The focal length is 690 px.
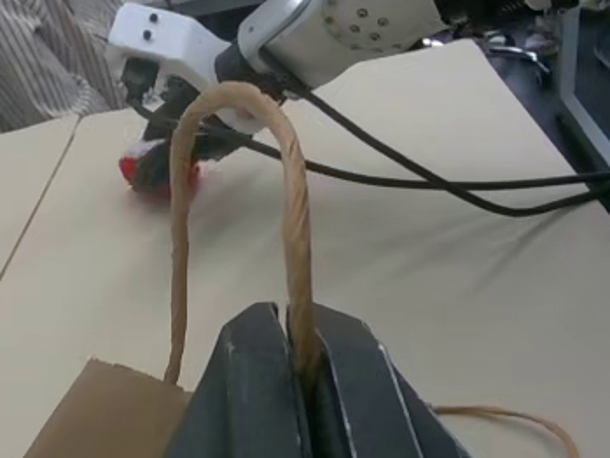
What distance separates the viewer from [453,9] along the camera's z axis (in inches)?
14.21

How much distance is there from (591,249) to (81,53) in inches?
29.47

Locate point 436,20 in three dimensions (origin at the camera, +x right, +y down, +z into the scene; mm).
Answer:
(65, -106, 369)

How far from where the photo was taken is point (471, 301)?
387mm

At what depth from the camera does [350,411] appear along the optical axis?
0.068 metres

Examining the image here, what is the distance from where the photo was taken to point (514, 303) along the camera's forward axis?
382 mm

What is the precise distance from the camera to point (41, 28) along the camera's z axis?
0.885m

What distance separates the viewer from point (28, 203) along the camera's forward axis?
59.5cm

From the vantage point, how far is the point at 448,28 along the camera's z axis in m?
0.372

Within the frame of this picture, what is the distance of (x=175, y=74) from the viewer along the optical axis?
0.433 meters

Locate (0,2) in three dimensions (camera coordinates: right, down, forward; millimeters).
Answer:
(-386, -290, 846)

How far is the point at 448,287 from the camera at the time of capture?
39.8 cm

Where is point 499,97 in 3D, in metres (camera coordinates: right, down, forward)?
(0.152, -0.105, 0.583)
